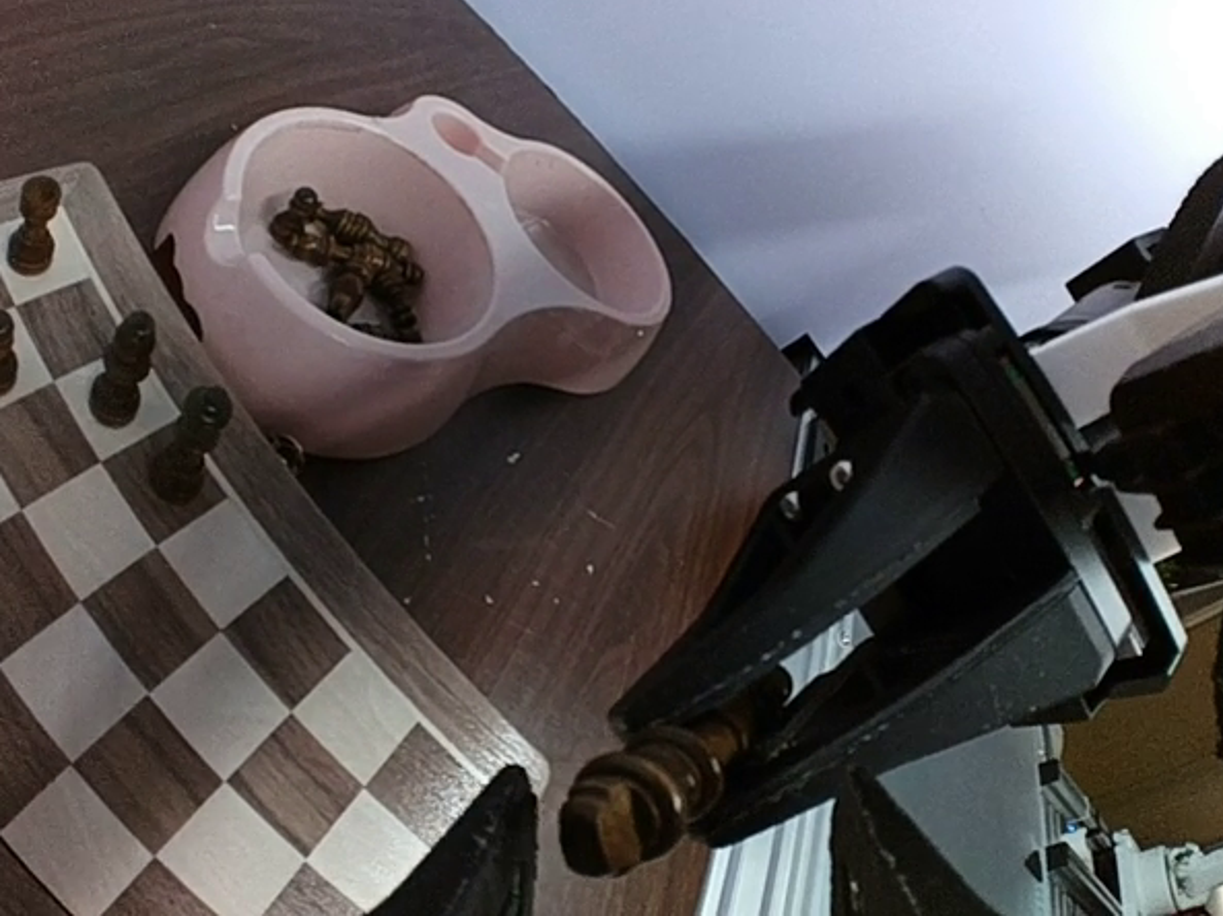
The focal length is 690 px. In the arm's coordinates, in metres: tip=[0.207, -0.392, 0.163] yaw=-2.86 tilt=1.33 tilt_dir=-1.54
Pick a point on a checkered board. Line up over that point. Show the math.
Checkered board: at (221, 749)
Going straight down, the gripper lands at: (686, 801)
Error right in the picture ≈ -0.047 m
Error up in the picture ≈ 0.016 m
Picture right, in the arm's axes = (cos(yaw), sin(yaw)) = (cos(-2.86), sin(-2.86)) = (-0.961, -0.278)
Picture up, in the arm's axes = (-sin(yaw), cos(yaw)) = (0.278, -0.961)
Move = error right * picture right + error up * picture up = -0.047 * (-0.961, -0.278) + 0.016 * (0.278, -0.961) = (0.050, -0.002) m
New position = tip + move = (0.207, -0.392) + (0.050, -0.002) = (0.257, -0.394) m
Distance to move = sqrt(0.050^2 + (-0.002)^2) = 0.050 m
Lined up already (within 0.02 m)? 0.050 >= 0.02, so no
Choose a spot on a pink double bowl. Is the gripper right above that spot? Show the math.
Pink double bowl: at (547, 281)
Going straight down, the gripper lands at: (686, 801)
Error right in the picture ≈ 0.001 m
Error up in the picture ≈ 0.256 m
Picture right, in the arm's axes = (cos(yaw), sin(yaw)) = (cos(-2.86), sin(-2.86)) = (-0.961, -0.278)
Picture up, in the arm's axes = (-sin(yaw), cos(yaw)) = (0.278, -0.961)
Move = error right * picture right + error up * picture up = 0.001 * (-0.961, -0.278) + 0.256 * (0.278, -0.961) = (0.070, -0.246) m
New position = tip + move = (0.207, -0.392) + (0.070, -0.246) = (0.277, -0.638) m
Distance to move = sqrt(0.070^2 + (-0.246)^2) = 0.256 m
Lined up (within 0.02 m)? 0.256 >= 0.02, so no
